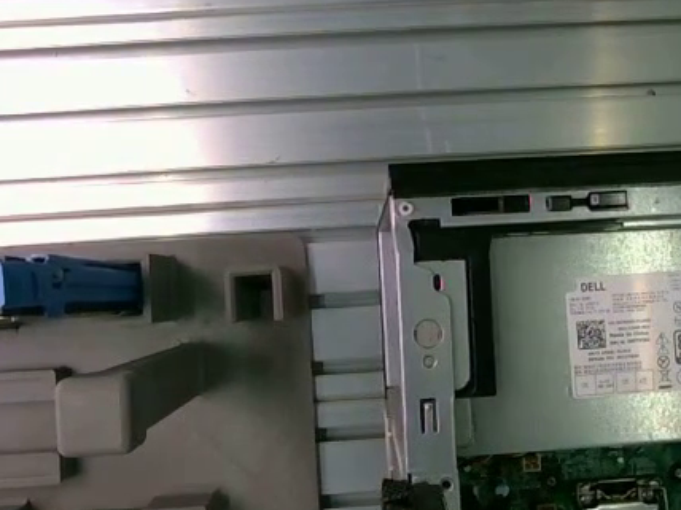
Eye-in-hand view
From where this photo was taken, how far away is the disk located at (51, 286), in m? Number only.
0.249
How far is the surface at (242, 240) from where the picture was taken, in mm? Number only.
377
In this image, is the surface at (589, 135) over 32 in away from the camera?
No.
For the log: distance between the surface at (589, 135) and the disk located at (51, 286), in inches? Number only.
12.0
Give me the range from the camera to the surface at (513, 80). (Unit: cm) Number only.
38.1
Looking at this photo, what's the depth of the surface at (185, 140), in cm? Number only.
38.6
